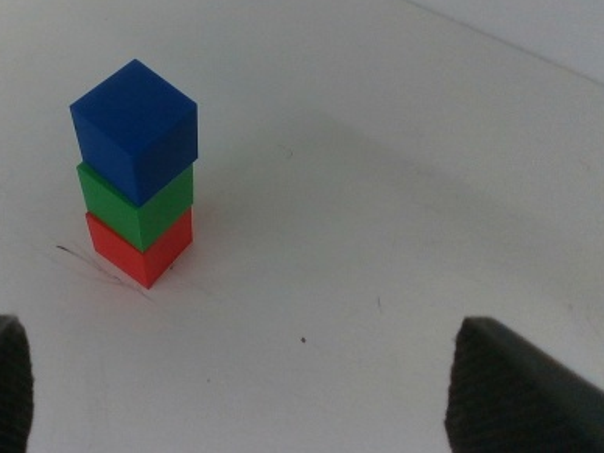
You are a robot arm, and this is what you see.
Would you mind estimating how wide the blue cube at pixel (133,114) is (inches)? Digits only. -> 2.6
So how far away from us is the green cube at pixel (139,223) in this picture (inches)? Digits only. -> 16.4
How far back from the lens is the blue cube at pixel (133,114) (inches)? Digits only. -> 14.9
